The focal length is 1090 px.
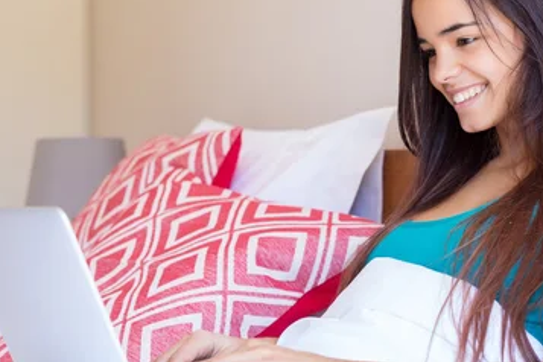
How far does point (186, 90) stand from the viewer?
3.20m

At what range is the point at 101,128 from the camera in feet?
12.6

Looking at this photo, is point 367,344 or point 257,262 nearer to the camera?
point 367,344

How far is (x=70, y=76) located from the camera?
12.8ft

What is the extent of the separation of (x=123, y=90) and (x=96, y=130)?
29 cm

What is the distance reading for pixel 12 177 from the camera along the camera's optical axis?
12.7 ft

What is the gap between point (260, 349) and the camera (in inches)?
45.9

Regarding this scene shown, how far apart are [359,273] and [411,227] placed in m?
0.10

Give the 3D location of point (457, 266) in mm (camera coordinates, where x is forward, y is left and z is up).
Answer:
(1432, -246, -114)

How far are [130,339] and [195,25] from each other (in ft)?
5.35

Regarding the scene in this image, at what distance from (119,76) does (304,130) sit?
1.38m

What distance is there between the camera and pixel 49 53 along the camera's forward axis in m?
3.88

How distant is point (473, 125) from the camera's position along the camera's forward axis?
5.07 feet

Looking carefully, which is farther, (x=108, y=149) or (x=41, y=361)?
(x=108, y=149)

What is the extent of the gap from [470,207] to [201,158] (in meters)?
0.74

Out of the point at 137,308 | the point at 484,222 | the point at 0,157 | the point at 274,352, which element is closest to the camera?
the point at 274,352

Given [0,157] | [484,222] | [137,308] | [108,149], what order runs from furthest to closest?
[0,157] → [108,149] → [137,308] → [484,222]

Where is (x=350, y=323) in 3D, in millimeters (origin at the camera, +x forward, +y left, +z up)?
(1368, -99, -179)

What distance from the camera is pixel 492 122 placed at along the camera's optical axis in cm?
153

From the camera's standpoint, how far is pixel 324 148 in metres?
2.15

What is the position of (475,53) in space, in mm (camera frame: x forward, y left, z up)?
(1500, -284, 177)

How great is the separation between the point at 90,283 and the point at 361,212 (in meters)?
1.24

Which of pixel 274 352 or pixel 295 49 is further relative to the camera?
pixel 295 49
